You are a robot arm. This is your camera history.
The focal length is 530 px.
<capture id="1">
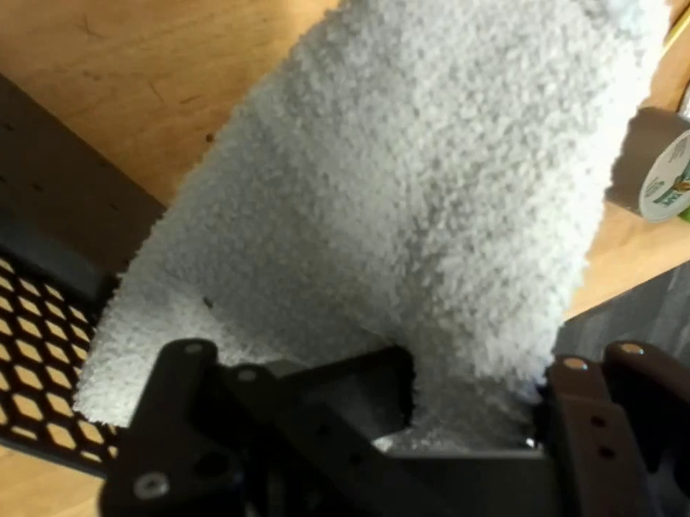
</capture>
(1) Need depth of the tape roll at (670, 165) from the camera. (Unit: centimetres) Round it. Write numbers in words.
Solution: forty-five centimetres
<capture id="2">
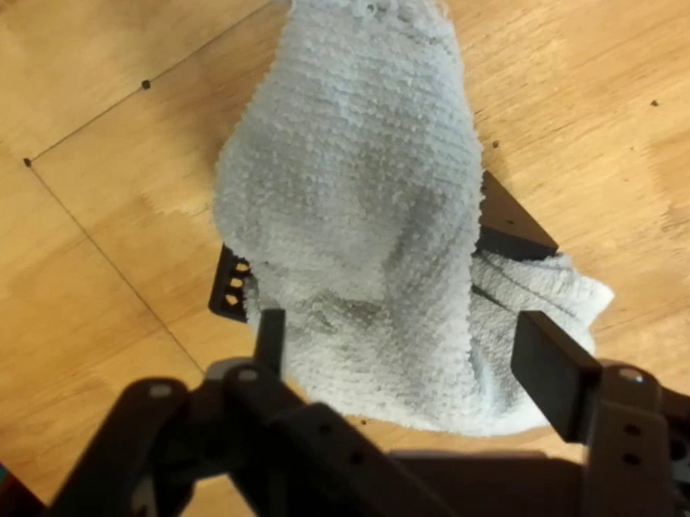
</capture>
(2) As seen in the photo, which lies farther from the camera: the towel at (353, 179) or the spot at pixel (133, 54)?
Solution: the spot at pixel (133, 54)
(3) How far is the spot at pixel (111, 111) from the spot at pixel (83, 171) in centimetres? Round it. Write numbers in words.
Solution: five centimetres
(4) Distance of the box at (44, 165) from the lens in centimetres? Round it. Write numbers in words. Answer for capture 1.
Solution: twenty-one centimetres
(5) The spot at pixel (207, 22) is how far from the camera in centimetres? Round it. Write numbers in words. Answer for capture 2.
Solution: thirty-one centimetres
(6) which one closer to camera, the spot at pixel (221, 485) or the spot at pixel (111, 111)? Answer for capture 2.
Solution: the spot at pixel (111, 111)
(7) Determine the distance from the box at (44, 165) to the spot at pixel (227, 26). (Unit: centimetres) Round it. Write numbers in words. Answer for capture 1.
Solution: twelve centimetres
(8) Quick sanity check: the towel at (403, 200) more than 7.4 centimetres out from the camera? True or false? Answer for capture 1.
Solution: true
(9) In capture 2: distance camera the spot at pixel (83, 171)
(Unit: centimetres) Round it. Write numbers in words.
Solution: thirty-four centimetres
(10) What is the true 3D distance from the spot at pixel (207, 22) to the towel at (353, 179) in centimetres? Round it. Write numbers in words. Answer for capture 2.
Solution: twenty centimetres
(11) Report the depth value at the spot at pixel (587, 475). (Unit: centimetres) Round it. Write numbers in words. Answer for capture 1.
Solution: eight centimetres
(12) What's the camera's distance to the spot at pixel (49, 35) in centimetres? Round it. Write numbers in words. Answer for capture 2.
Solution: thirty-one centimetres
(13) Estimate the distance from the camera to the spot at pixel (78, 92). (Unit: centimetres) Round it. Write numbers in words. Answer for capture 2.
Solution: thirty-two centimetres
